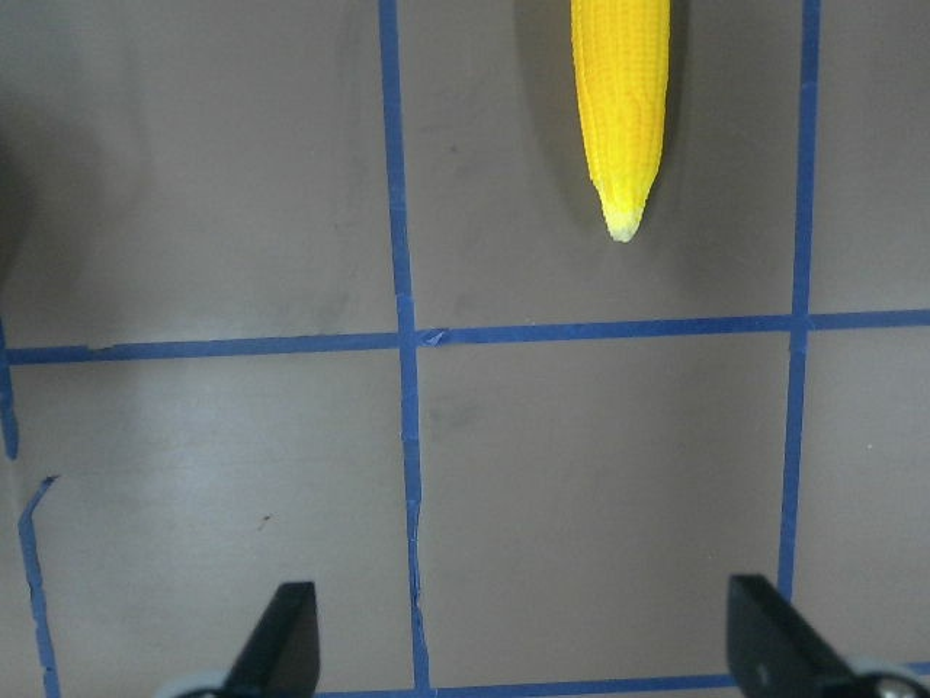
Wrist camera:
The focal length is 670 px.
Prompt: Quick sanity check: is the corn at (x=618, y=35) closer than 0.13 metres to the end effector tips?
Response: no

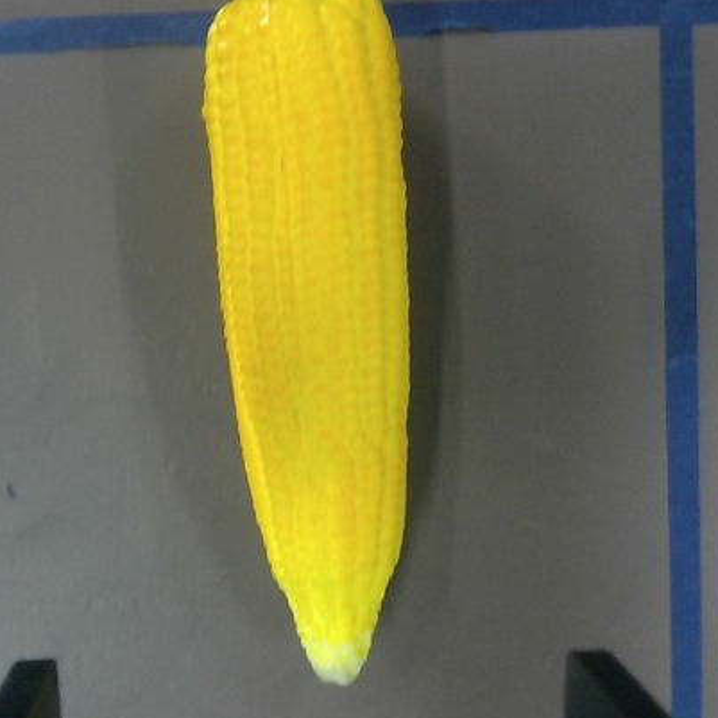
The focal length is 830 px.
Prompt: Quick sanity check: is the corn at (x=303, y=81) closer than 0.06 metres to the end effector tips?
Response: no

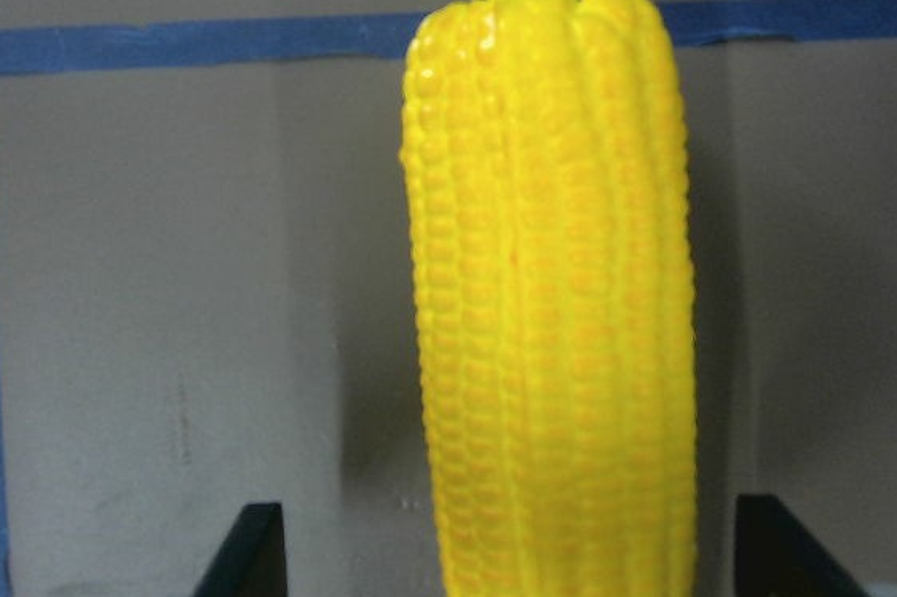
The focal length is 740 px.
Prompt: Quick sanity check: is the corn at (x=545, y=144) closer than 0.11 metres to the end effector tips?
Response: yes

